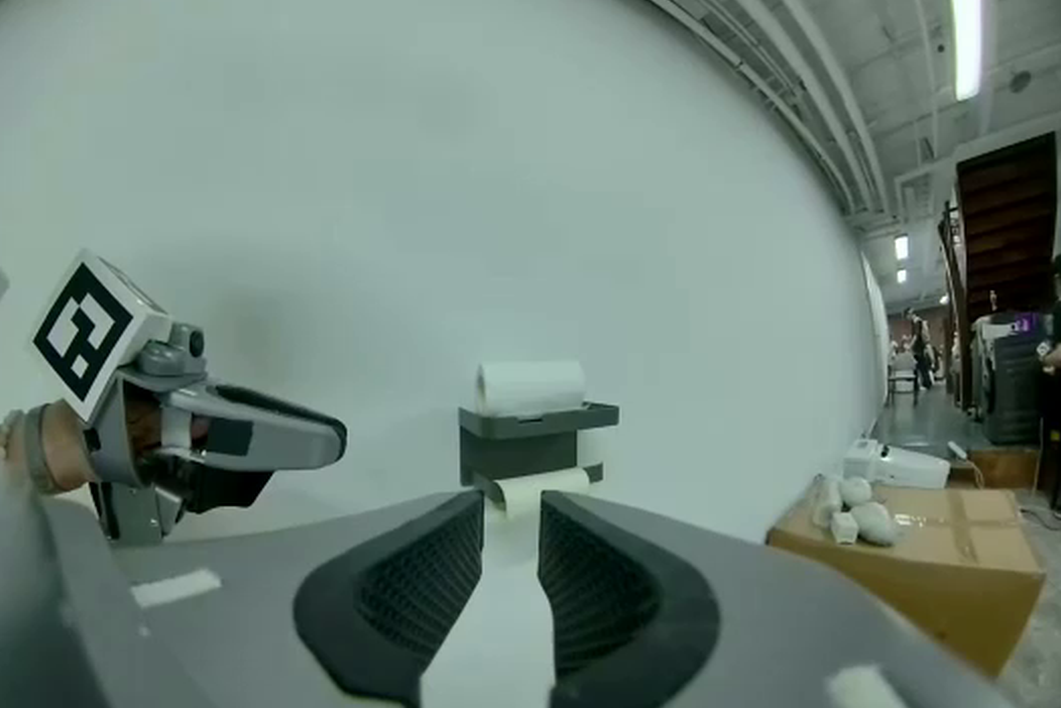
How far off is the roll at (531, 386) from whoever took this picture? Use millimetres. It's roughly 299 millimetres from the lens.
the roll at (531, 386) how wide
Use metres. Looks like 0.055 metres.
